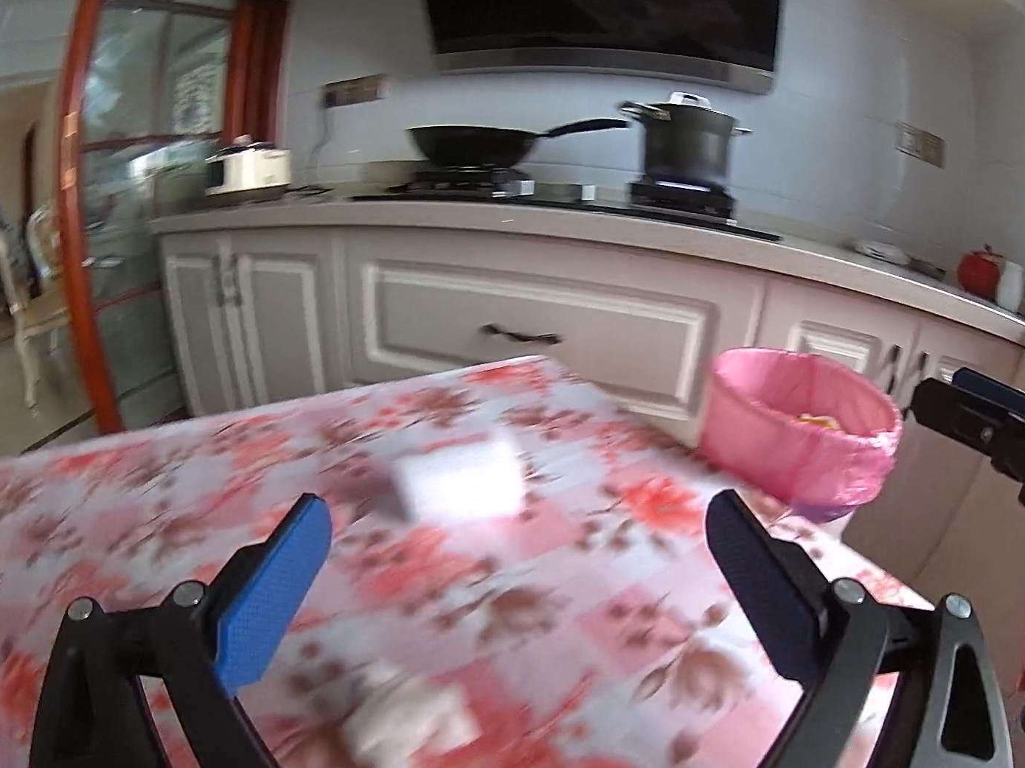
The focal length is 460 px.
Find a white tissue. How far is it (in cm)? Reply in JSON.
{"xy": [461, 482], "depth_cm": 30.0}
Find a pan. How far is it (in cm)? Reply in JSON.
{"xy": [449, 146], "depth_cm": 86.8}
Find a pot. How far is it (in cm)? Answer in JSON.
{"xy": [687, 135], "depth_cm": 73.2}
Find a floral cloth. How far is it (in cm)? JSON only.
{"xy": [625, 695], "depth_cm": 20.0}
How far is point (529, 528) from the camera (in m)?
0.328
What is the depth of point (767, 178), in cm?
99.2
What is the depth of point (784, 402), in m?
0.542
